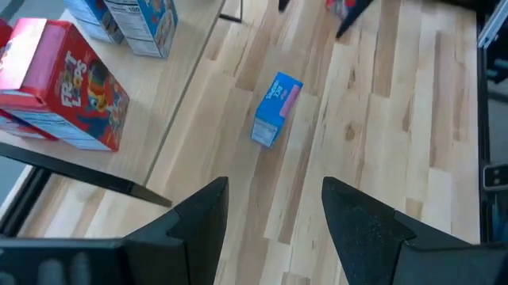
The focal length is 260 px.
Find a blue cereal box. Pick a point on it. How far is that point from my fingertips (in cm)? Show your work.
Where the fingertips would meet: pixel (279, 189), depth ≈ 11.0 cm
Blue cereal box: pixel (279, 100), depth ≈ 35.5 cm
Ahead = object depth - fingertip depth = 35.5 - 11.0 = 24.5 cm
Right of the fingertips ≈ 2.3 cm
Down from the fingertips ≈ -8.1 cm
Straight-line distance = √(ahead² + right² + down²) = √(24.5² + 2.3² + (-8.1)²) = 25.9 cm
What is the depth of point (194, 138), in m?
0.46
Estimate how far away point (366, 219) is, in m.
0.07
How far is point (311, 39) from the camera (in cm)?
55.0
